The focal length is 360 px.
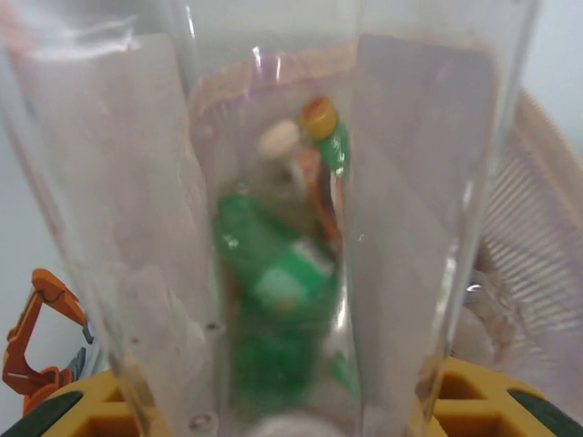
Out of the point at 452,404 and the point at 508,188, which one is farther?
the point at 508,188

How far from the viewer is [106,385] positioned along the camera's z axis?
66 mm

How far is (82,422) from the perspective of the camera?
56 mm

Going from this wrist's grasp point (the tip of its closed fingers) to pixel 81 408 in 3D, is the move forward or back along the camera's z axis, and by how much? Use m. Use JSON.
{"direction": "back", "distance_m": 0.034}

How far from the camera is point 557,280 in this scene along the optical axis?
0.707 feet

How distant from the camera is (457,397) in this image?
69 millimetres

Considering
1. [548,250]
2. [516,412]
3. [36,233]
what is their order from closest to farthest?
[516,412] < [548,250] < [36,233]

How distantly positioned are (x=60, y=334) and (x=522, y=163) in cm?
51.0

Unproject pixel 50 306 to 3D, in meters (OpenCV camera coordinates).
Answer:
(-0.277, 0.102, 0.415)

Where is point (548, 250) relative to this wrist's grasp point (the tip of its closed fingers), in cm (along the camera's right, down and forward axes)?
(16.1, -1.5, 12.9)

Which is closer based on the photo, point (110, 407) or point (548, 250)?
point (110, 407)

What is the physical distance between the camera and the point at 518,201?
9.57 inches

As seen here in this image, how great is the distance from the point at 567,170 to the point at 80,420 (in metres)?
0.250

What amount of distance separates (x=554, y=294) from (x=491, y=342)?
0.215ft

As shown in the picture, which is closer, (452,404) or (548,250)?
(452,404)

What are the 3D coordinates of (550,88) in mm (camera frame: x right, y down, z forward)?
(330, -163, 445)

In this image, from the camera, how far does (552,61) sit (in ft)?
1.418

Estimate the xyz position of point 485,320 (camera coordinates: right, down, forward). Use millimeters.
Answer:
(151, 78, 270)

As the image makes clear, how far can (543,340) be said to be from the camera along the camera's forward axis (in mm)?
213

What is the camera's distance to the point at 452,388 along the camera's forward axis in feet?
0.231

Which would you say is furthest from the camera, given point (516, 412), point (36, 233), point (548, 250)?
point (36, 233)

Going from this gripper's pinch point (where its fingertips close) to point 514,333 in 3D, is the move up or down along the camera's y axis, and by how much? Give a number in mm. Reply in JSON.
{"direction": "down", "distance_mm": 43}

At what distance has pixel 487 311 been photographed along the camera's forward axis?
268mm

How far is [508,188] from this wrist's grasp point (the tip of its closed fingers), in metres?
0.226

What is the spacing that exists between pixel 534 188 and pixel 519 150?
0.090ft

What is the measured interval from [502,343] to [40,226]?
17.69 inches

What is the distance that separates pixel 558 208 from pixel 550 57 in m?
0.329
